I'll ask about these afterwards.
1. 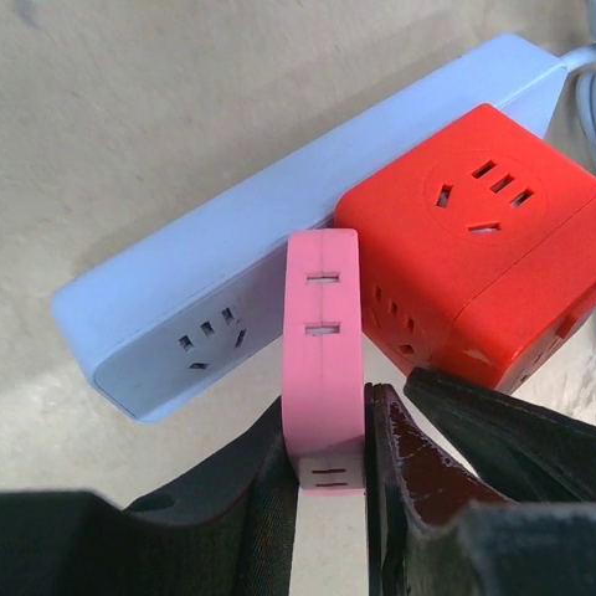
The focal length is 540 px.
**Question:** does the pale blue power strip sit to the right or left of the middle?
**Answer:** left

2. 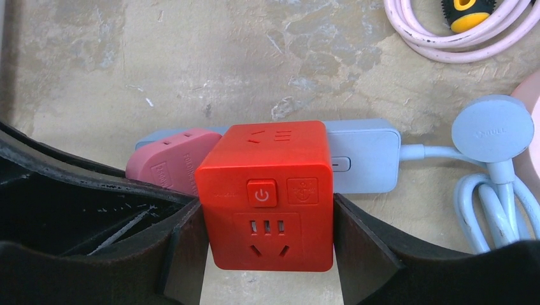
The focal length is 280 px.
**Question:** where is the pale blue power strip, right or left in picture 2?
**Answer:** right

